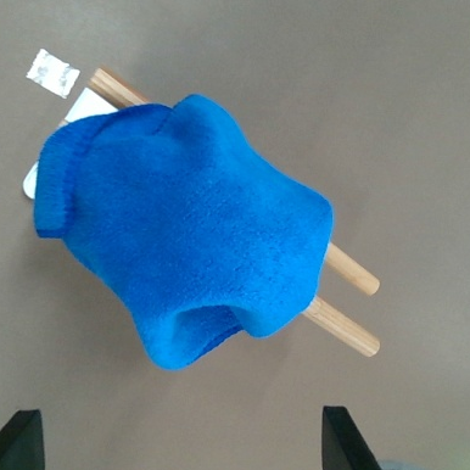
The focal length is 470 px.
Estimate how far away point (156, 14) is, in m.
0.37
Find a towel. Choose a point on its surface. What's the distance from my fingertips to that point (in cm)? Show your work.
Where the fingertips would meet: pixel (184, 417), depth ≈ 16.4 cm
Towel: pixel (208, 242), depth ≈ 20.8 cm
Ahead = object depth - fingertip depth = 20.8 - 16.4 = 4.4 cm
Right of the fingertips ≈ 0.8 cm
Down from the fingertips ≈ -6.1 cm
Distance = sqrt(ahead^2 + right^2 + down^2) = sqrt(4.4^2 + 0.8^2 + (-6.1)^2) = 7.6 cm
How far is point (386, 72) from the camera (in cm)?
45.0
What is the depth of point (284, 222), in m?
0.23
